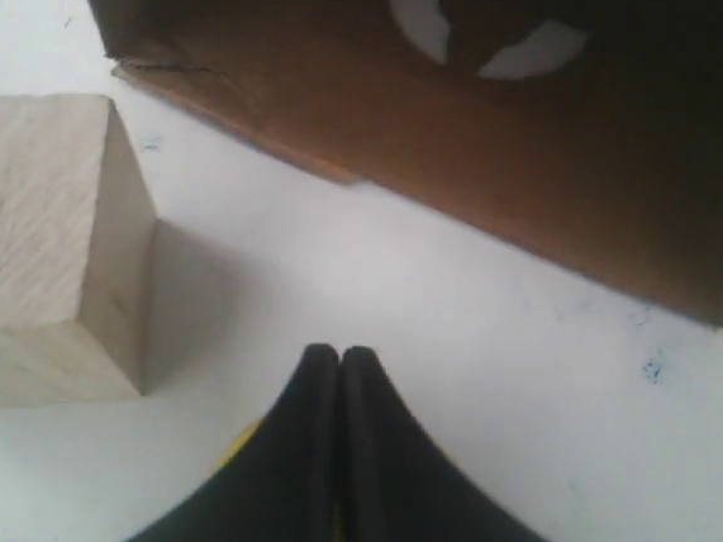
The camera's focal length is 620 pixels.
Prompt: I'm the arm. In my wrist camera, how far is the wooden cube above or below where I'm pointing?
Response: 2.1 centimetres up

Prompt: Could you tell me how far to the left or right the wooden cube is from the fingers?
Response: 6.8 centimetres left

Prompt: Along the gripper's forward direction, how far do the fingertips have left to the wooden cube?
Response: 2.6 centimetres

